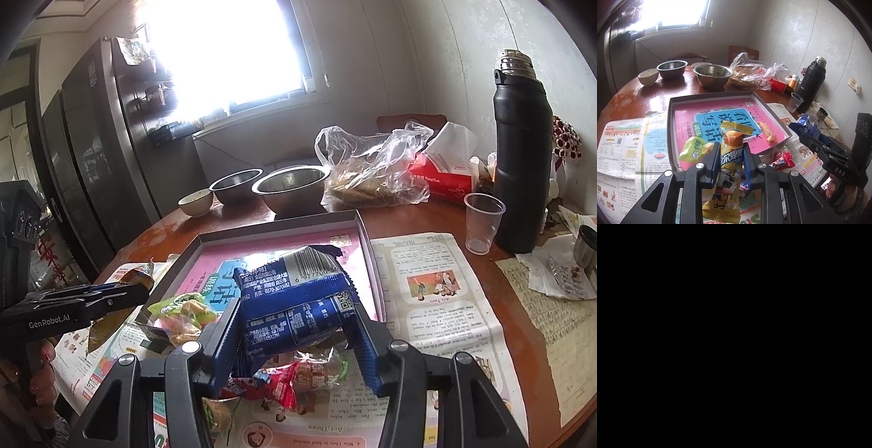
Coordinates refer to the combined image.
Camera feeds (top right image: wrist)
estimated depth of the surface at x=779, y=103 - 46.4 cm
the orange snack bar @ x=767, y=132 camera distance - 26.7 cm
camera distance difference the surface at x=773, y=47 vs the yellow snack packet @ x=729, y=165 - 84.7 cm
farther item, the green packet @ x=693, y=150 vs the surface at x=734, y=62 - The surface at x=734, y=62
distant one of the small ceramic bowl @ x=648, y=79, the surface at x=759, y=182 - The small ceramic bowl @ x=648, y=79
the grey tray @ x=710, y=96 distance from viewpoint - 33.6 cm
